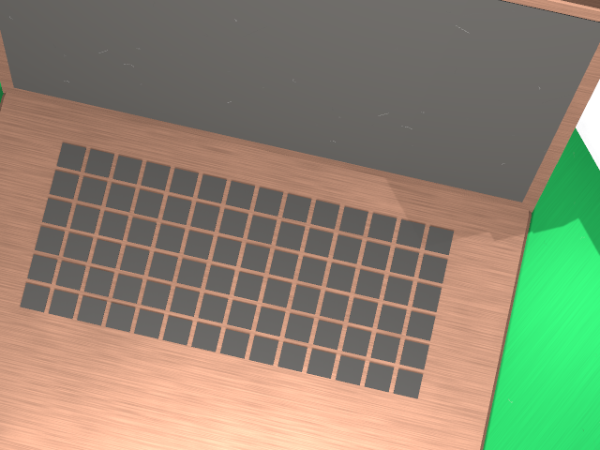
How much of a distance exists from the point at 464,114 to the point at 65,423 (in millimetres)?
319

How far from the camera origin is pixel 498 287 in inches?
33.75

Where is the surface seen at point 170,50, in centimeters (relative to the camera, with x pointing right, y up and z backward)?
(-7.7, 10.4, -78.6)

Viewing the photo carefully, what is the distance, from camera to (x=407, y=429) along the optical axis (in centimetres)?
84.4

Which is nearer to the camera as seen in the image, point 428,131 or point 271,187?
point 428,131

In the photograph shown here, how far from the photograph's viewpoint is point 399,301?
855mm

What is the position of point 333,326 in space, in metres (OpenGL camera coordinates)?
(0.021, -0.066, -0.853)

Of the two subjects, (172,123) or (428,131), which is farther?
(172,123)

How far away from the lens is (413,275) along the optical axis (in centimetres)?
85.7

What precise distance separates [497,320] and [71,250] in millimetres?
279

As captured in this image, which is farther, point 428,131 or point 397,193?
point 397,193

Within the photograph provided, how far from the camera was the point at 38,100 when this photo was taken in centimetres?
87.5

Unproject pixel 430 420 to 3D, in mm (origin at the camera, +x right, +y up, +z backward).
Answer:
(84, -125, -845)

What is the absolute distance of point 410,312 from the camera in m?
0.855

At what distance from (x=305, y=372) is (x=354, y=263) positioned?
77 mm

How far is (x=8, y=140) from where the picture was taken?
0.871 m

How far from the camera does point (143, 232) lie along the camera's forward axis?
2.827ft

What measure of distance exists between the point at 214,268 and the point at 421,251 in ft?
0.443

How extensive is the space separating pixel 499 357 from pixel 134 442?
24.0 cm

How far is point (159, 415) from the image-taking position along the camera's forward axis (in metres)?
0.846

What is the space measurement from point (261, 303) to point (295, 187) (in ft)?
0.259
